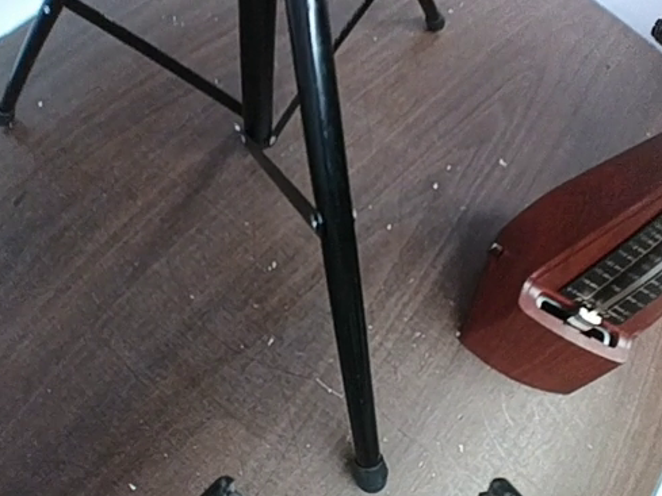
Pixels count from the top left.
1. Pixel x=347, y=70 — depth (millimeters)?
Looks like 363 millimeters.
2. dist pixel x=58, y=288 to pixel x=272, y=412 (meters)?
0.160 meters or so.
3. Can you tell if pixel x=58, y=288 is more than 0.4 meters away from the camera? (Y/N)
N.
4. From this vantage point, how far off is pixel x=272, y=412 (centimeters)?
Around 24.7 centimeters.
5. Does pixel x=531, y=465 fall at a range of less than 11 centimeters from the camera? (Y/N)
N.
